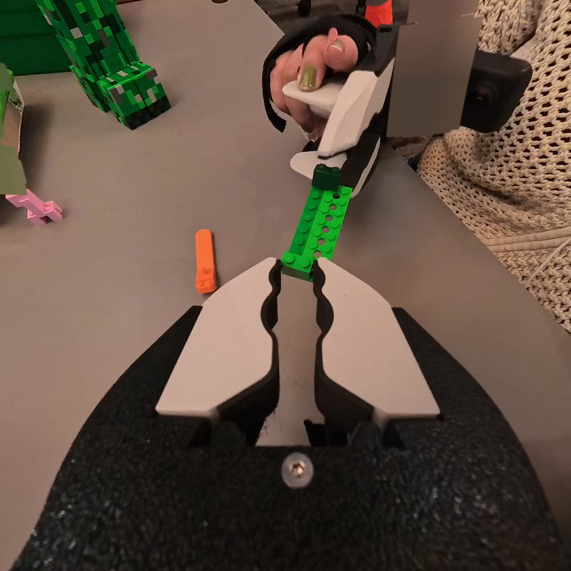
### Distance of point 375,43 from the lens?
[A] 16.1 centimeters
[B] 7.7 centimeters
A

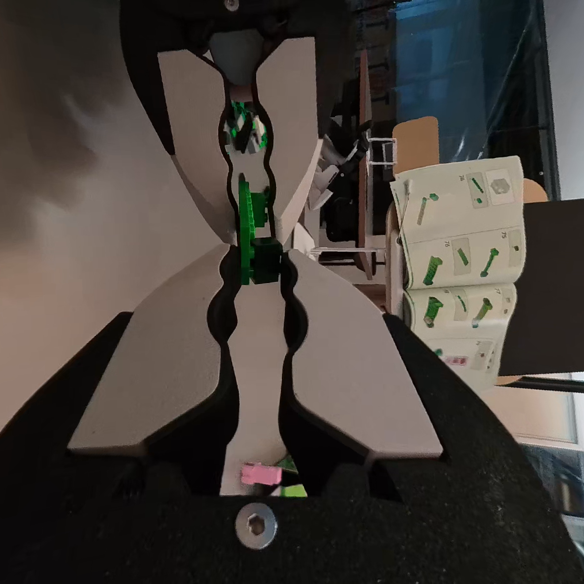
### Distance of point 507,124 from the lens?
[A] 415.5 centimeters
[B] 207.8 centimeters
A

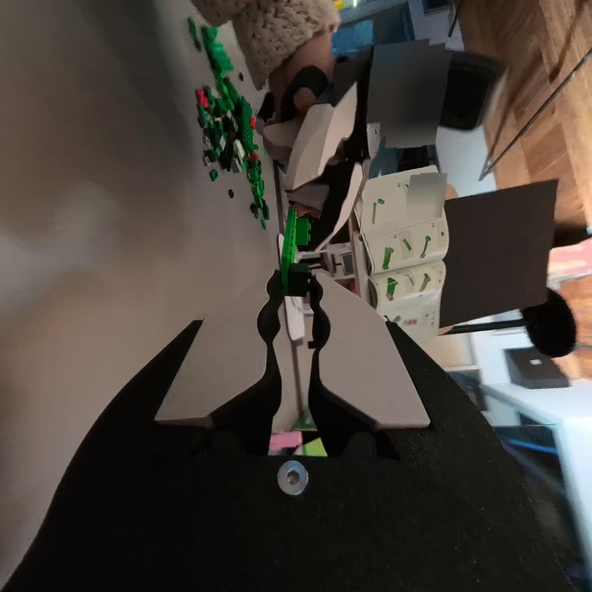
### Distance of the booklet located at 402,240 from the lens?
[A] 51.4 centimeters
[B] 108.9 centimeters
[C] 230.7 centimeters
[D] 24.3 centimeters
A

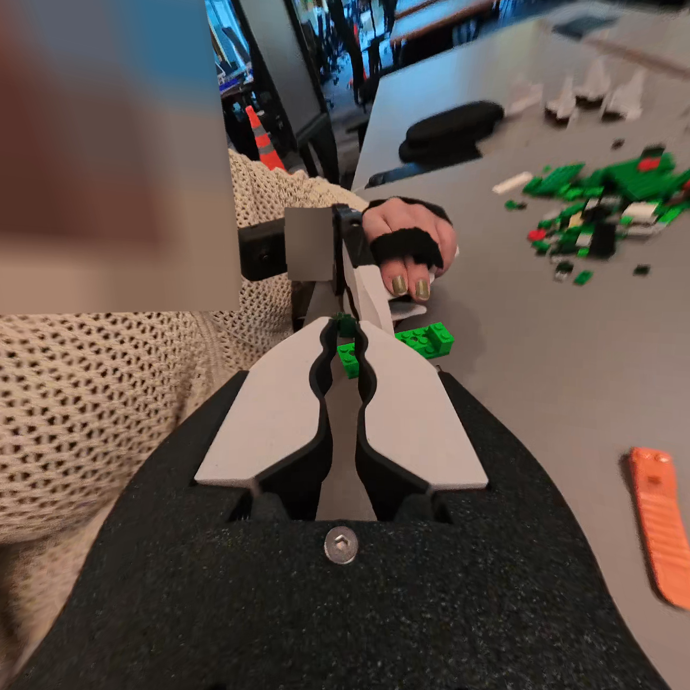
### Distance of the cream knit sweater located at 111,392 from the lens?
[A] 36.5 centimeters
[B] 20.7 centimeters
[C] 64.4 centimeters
B

